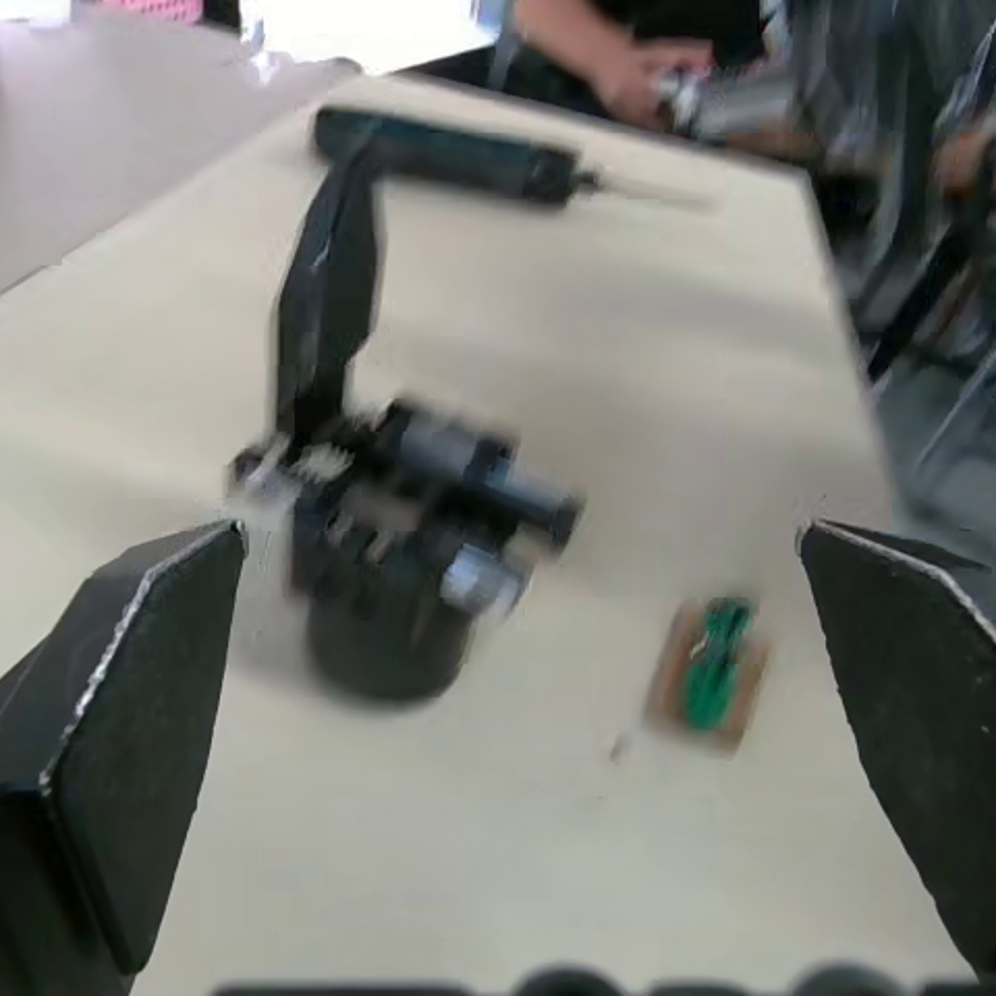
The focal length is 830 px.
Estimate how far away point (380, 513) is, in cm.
20.2
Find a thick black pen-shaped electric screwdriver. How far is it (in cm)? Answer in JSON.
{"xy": [528, 171], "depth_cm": 49.7}
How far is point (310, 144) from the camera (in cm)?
54.8
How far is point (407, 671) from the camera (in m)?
0.215
